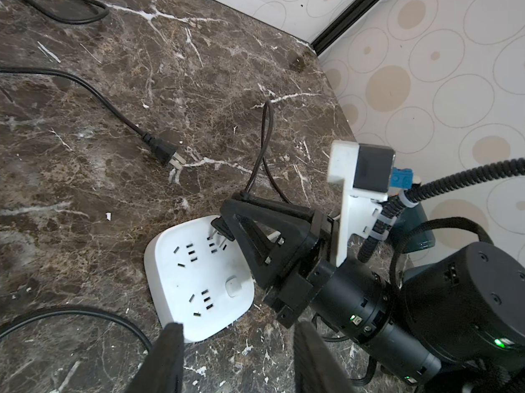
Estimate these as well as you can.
The left/right displacement of the socket at [215, 240] relative to the tool tip is 0.9 in left.
Measured along the approach axis, the fingertips are short of the socket at [215, 240] by 6.6 in.
